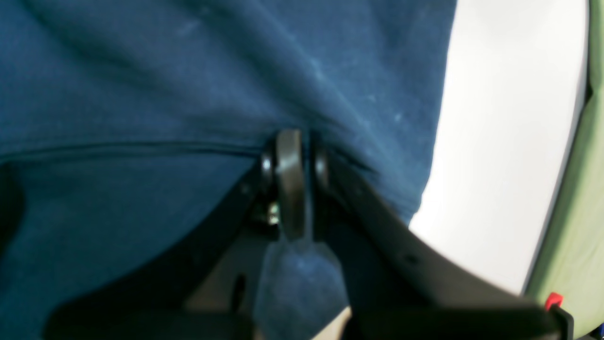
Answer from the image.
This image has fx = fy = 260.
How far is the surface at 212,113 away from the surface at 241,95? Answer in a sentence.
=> Measured in 3D, the distance from the surface at 212,113 to the surface at 241,95 is 1.3 centimetres.
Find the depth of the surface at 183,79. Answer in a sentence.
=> The surface at 183,79 is at a depth of 9.0 centimetres.
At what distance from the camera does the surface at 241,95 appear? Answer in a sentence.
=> The camera is separated from the surface at 241,95 by 9.9 centimetres.
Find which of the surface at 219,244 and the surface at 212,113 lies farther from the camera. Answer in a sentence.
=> Between the surface at 212,113 and the surface at 219,244, the one that lies farther from the camera is the surface at 212,113.
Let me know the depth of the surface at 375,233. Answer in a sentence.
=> From the lens, the surface at 375,233 is about 6.4 centimetres away.
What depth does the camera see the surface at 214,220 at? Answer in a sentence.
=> The depth at the surface at 214,220 is 6.9 centimetres.
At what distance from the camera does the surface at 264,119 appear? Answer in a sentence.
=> From the viewpoint of this photo, the surface at 264,119 is 10.4 centimetres away.
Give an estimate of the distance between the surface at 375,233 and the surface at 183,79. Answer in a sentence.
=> The distance of the surface at 375,233 from the surface at 183,79 is about 8.1 centimetres.
